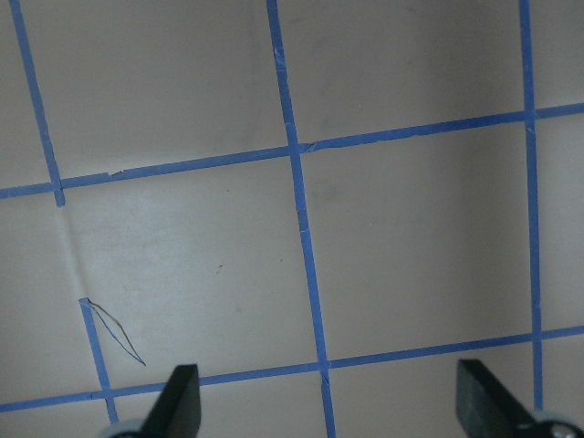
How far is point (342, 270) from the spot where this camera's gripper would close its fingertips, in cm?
29.6

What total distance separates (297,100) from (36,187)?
28.2 cm

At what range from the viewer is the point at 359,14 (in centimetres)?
40.5

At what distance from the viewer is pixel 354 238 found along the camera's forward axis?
0.446 meters

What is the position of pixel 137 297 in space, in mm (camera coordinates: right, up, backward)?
(-169, -85, -458)

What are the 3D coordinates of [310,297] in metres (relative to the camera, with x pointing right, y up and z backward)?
(0.018, -0.084, -0.459)

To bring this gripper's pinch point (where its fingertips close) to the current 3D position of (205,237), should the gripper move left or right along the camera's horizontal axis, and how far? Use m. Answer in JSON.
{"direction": "left", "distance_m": 0.104}

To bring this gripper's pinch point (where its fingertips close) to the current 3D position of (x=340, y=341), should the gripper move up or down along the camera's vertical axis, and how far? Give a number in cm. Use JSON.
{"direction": "down", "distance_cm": 7.8}

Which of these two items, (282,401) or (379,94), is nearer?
(379,94)

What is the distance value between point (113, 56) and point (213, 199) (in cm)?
16.8

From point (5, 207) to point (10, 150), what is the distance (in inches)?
2.38

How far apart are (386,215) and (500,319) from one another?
17.4 centimetres

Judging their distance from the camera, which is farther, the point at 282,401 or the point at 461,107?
the point at 282,401

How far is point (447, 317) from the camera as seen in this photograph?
46.3 cm

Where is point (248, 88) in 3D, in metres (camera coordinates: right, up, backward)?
(-0.045, 0.128, -0.418)

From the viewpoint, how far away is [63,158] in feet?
1.411

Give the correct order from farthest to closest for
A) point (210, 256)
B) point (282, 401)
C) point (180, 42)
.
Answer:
point (282, 401) → point (210, 256) → point (180, 42)

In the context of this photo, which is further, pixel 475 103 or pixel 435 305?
pixel 435 305

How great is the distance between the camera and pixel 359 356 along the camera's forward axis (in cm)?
47.2

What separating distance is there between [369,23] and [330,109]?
8.8cm

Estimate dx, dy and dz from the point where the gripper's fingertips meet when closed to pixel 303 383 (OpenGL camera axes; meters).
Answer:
(-0.001, -0.128, -0.317)

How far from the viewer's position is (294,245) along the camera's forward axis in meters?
0.448

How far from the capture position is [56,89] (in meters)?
0.417

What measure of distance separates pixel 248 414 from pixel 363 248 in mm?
232

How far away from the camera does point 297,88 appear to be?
1.370ft

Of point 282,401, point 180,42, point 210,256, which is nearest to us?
point 180,42

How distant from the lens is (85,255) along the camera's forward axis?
44.9 centimetres
